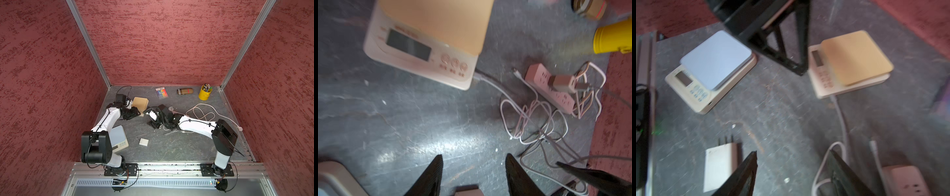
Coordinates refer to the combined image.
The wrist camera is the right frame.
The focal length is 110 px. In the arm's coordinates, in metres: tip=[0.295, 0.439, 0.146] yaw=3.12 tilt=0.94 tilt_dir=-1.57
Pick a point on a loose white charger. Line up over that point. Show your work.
Loose white charger: pixel (719, 168)
Where the gripper would land: (793, 157)
Error right in the picture: about -0.123 m
Error up in the picture: about -0.016 m
Picture right, in the arm's axes = (cos(yaw), sin(yaw)) = (cos(3.12), sin(3.12)) = (-1.000, 0.022)
Picture up, in the arm's axes = (-sin(yaw), cos(yaw)) = (-0.022, -1.000)
Move = error right * picture right + error up * picture up = -0.123 * (-1.000, 0.022) + (-0.016) * (-0.022, -1.000) = (0.123, 0.013) m
Target = tip + move = (0.295, 0.439) + (0.123, 0.013) = (0.418, 0.452) m
Length of the move = sqrt(0.123^2 + 0.013^2) = 0.124 m
Lined up before the move (within 0.02 m)? 0.124 >= 0.02, so no
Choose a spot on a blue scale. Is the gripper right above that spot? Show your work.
Blue scale: pixel (715, 59)
Where the gripper would land: (793, 157)
Error right in the picture: about -0.183 m
Error up in the picture: about 0.189 m
Picture right, in the arm's axes = (cos(yaw), sin(yaw)) = (cos(3.12), sin(3.12)) = (-1.000, 0.022)
Picture up, in the arm's axes = (-sin(yaw), cos(yaw)) = (-0.022, -1.000)
Move = error right * picture right + error up * picture up = -0.183 * (-1.000, 0.022) + 0.189 * (-0.022, -1.000) = (0.179, -0.193) m
Target = tip + move = (0.295, 0.439) + (0.179, -0.193) = (0.474, 0.246) m
Length of the move = sqrt(0.179^2 + (-0.193)^2) = 0.263 m
Lined up (within 0.02 m)? 0.263 >= 0.02, so no
